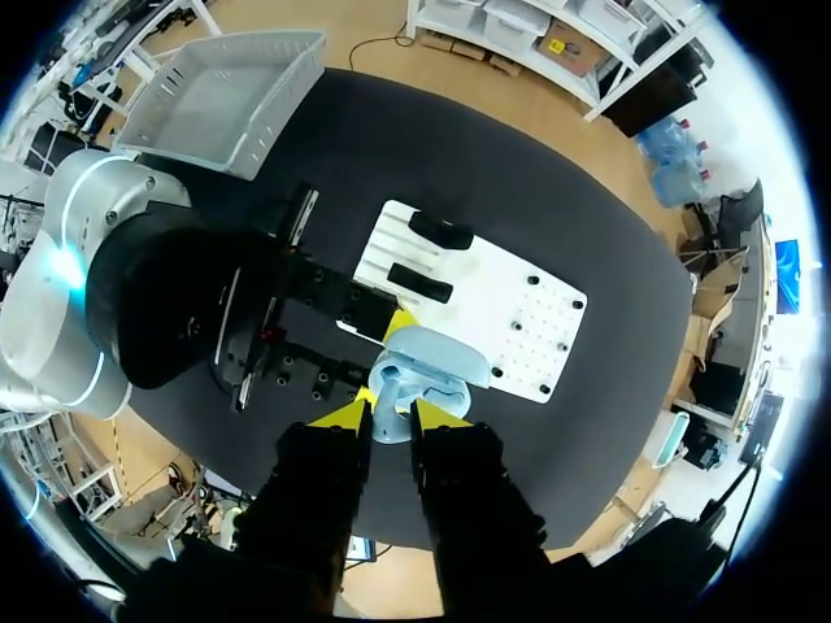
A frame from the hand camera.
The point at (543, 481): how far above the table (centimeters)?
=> 0cm
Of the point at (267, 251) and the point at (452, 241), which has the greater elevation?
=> the point at (267, 251)
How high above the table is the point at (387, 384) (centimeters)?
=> 19cm
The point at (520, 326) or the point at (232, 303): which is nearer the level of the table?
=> the point at (520, 326)
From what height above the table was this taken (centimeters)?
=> 31cm
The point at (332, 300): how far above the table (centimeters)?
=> 18cm
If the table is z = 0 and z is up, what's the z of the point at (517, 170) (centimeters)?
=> 0cm
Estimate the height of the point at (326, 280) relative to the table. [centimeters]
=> 18cm
